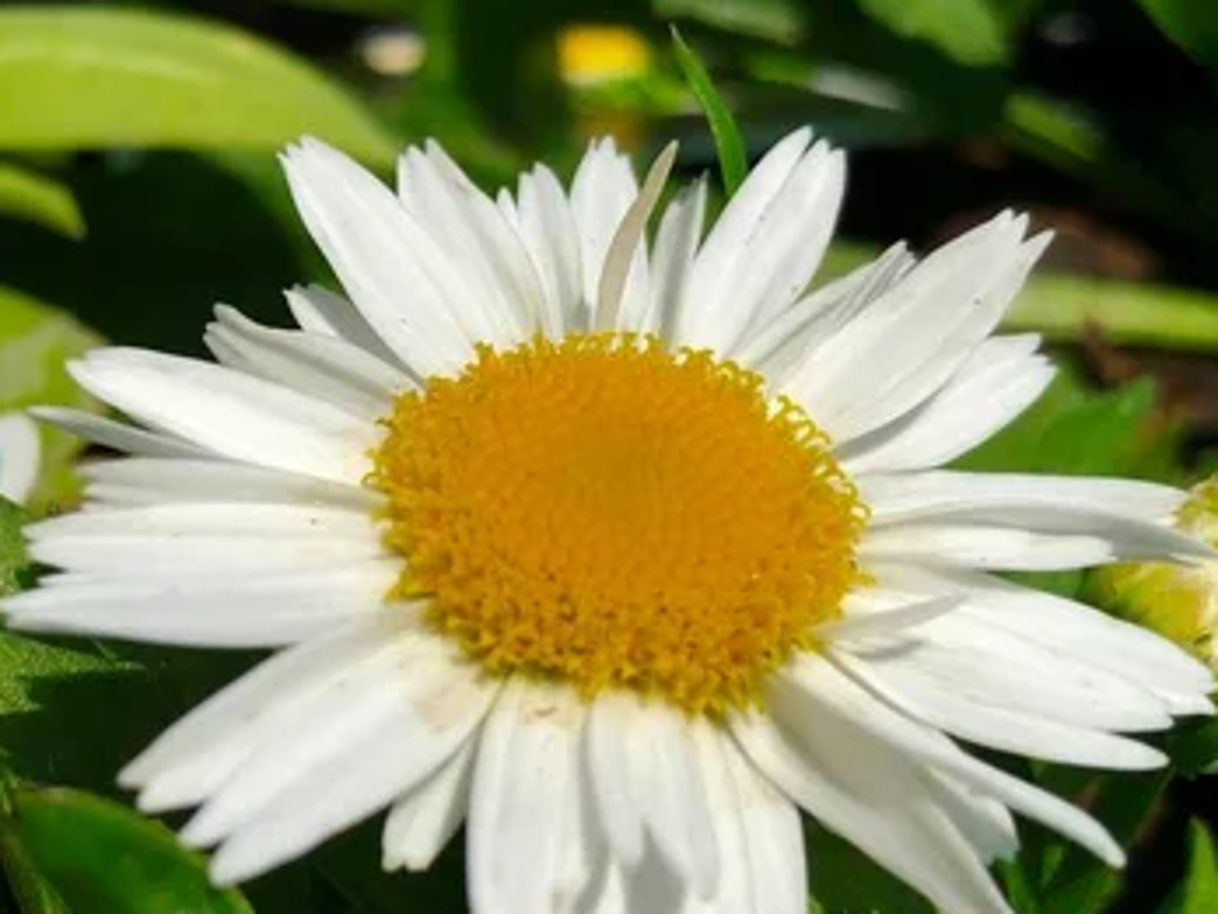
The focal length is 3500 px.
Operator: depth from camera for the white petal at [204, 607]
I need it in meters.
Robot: 0.205m.
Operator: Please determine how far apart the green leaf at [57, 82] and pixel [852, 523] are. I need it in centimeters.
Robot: 13.0cm.
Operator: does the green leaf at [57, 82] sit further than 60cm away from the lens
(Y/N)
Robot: N.
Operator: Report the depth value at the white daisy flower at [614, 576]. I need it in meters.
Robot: 0.214m.
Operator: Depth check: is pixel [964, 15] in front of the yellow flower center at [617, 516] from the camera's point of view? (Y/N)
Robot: N.
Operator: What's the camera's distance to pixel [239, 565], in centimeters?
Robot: 21.1cm.
